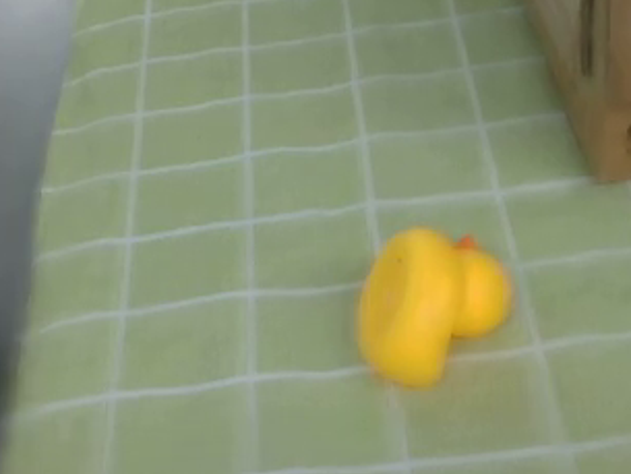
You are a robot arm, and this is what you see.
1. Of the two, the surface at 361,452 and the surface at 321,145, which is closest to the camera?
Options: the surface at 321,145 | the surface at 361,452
the surface at 361,452
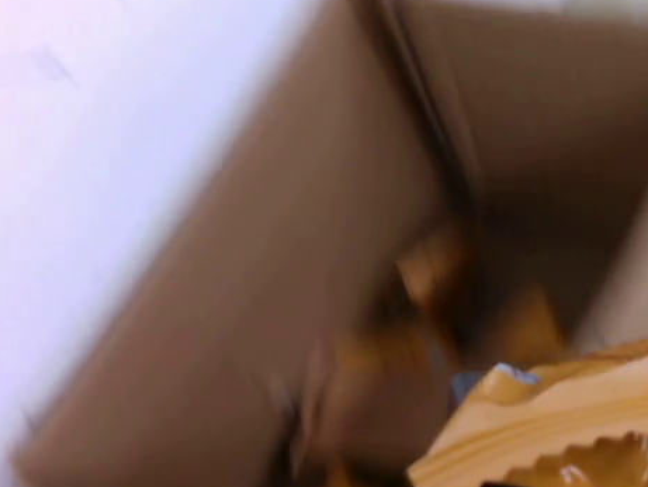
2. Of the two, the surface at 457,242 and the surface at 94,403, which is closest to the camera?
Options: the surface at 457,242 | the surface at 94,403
the surface at 94,403
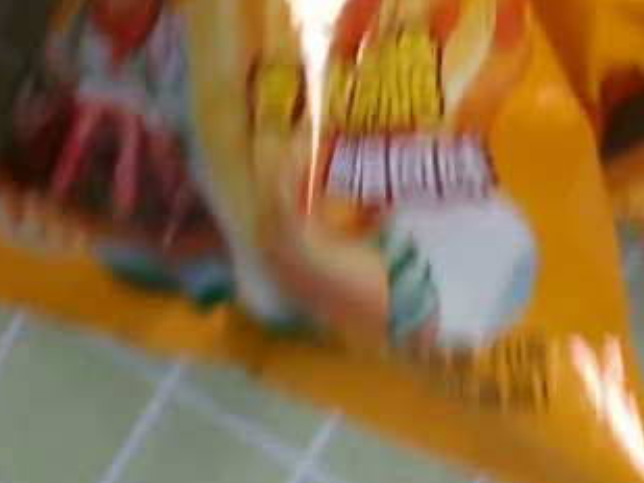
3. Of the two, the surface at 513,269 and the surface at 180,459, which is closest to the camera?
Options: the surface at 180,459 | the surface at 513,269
the surface at 513,269
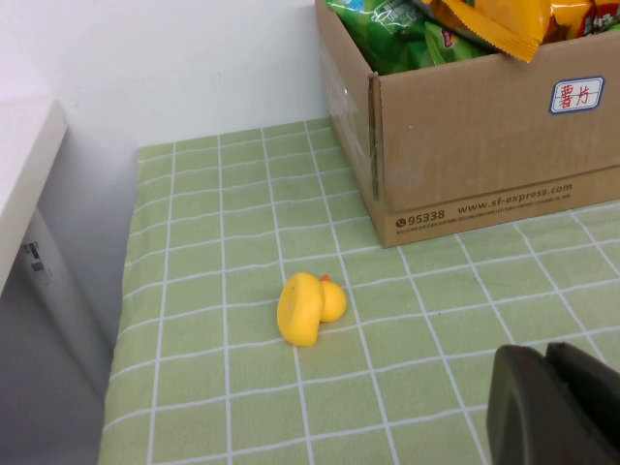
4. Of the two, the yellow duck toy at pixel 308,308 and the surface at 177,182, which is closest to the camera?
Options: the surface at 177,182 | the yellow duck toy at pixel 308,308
the yellow duck toy at pixel 308,308
